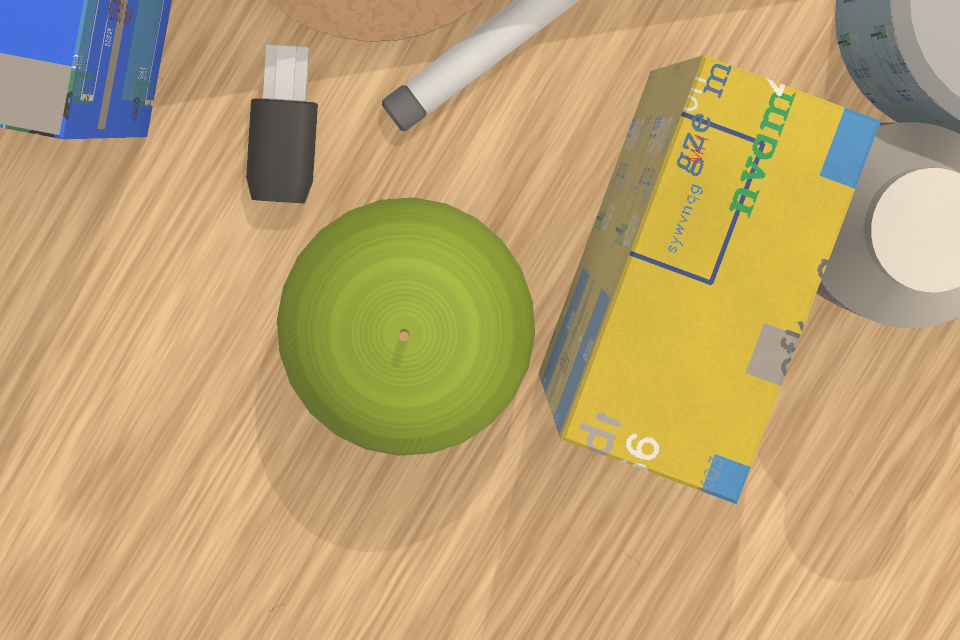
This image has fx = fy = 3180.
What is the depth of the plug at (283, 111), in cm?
87.7
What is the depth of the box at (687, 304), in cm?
69.4
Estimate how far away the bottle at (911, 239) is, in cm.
79.1
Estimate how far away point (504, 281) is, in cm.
83.5
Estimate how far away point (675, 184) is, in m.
0.69
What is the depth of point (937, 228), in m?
0.77
